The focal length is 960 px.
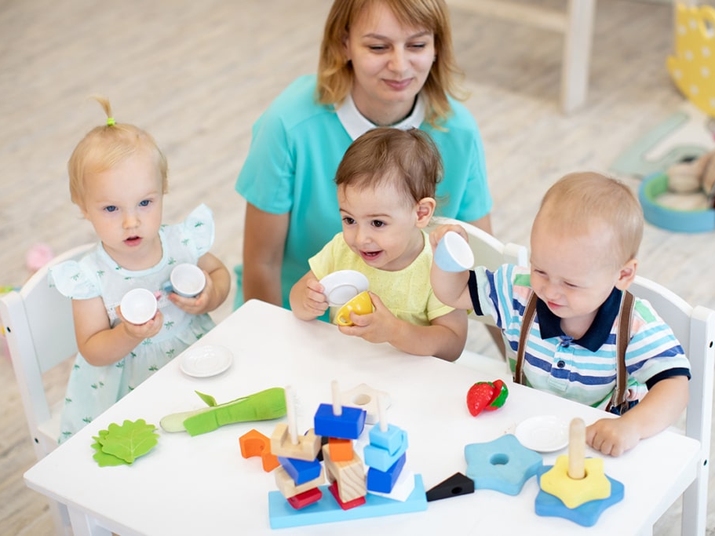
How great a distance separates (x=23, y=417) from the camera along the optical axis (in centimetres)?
226

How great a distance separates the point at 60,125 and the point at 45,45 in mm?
788

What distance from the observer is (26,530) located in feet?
6.41

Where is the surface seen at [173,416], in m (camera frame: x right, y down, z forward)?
(-0.25, 0.20, 1.30)

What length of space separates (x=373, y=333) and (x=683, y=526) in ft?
1.94

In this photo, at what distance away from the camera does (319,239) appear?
1.98 meters

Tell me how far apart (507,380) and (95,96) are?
82 cm

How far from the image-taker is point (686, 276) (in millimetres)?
2609

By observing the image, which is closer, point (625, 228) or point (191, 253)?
point (625, 228)

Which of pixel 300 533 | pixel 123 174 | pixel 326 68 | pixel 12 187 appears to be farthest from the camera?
pixel 12 187

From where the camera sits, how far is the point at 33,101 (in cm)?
370

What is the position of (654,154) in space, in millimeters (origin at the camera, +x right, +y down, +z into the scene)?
(971, -371, 3146)

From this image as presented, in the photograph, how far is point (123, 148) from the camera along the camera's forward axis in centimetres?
158

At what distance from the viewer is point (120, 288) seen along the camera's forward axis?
167cm

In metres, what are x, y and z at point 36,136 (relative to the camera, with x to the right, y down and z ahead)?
(-1.15, -0.47, 3.47)

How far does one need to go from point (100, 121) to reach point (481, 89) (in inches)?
55.6

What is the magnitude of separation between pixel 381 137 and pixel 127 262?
1.66 feet

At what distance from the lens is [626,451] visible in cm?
121

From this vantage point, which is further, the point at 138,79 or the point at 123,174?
the point at 138,79

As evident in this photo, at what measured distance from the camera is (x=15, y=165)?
10.8ft

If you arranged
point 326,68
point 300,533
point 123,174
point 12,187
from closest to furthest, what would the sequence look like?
point 300,533 → point 123,174 → point 326,68 → point 12,187

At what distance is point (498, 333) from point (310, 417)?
75 centimetres

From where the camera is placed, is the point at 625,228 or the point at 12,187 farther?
the point at 12,187
